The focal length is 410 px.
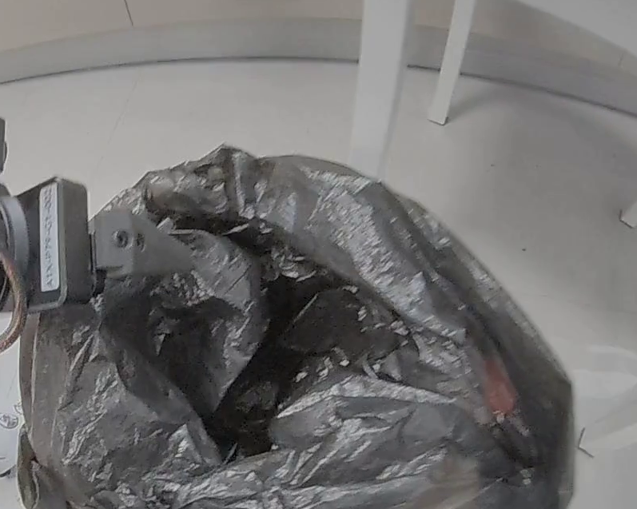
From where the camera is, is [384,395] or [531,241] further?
[531,241]

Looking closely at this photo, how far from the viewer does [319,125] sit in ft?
2.196

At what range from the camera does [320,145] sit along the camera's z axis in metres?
0.641

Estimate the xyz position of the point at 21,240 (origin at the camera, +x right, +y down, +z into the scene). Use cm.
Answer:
(-11.1, -0.9, 13.1)

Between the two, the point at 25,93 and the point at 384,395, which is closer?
the point at 384,395

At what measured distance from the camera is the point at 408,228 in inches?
7.30

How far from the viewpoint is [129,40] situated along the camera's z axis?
2.343 feet

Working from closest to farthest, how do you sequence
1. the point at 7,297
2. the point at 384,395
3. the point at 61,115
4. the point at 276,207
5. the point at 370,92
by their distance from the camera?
the point at 7,297
the point at 384,395
the point at 276,207
the point at 370,92
the point at 61,115

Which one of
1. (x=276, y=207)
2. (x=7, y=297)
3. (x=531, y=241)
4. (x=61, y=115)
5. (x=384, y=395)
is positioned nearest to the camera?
(x=7, y=297)

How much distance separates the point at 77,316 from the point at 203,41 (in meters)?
0.725

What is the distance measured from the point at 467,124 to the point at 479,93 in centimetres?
10.1

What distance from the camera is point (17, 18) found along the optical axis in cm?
58.5

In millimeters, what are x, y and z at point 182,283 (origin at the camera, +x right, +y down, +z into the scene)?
(-71, 14, 213)

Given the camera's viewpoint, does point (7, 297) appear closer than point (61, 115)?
Yes

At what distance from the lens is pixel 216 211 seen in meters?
0.223

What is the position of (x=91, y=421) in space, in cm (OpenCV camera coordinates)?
(-9.2, 7.0, 14.5)

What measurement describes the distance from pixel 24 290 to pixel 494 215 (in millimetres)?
586

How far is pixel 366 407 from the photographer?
0.166 meters

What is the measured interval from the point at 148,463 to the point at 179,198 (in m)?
0.141

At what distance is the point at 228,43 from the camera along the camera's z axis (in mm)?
745

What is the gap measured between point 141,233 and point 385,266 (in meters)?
0.102

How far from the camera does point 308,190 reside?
0.201 meters

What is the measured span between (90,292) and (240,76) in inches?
27.28
